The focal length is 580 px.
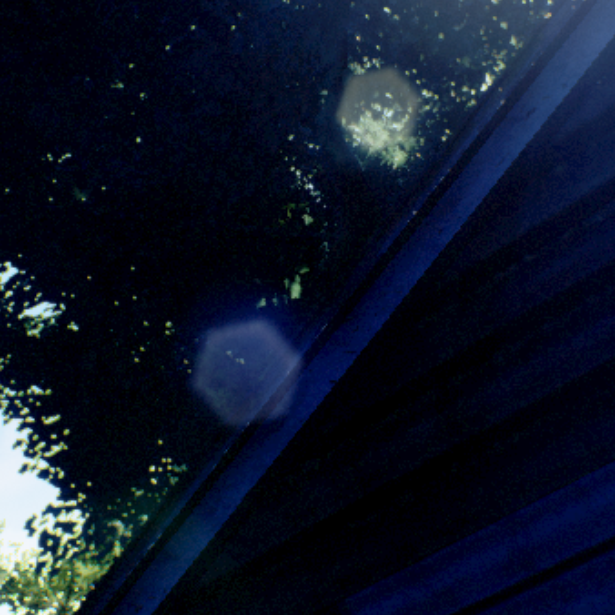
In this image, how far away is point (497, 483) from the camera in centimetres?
233

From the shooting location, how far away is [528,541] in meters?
2.25

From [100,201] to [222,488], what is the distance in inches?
622

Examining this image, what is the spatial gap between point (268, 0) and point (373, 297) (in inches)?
413

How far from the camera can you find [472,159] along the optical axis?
2.02 m

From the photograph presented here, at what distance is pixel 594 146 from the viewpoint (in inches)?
91.3

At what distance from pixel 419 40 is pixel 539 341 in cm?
1332

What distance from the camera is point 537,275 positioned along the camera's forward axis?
7.74 ft

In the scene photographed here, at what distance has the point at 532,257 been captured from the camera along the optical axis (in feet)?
7.80

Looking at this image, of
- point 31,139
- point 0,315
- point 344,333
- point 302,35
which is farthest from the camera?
point 0,315

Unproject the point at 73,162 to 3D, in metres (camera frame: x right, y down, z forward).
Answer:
(-6.71, -4.23, 16.44)

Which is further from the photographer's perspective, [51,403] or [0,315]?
[0,315]

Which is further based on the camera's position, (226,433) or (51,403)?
(51,403)

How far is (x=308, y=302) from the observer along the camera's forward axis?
17.3m

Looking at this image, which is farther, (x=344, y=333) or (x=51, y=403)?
(x=51, y=403)

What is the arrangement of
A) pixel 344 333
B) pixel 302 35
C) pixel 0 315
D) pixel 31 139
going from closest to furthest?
pixel 344 333
pixel 302 35
pixel 31 139
pixel 0 315

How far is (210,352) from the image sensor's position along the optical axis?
1826 cm

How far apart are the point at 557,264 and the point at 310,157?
22915 mm

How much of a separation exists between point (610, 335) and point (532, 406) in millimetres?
399

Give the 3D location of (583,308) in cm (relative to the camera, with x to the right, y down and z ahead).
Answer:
(107, -1, 226)

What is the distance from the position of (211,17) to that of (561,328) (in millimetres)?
12468

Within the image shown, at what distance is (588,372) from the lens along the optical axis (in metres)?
2.23

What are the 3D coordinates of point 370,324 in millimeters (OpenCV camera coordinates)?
(226, 48, 2111)
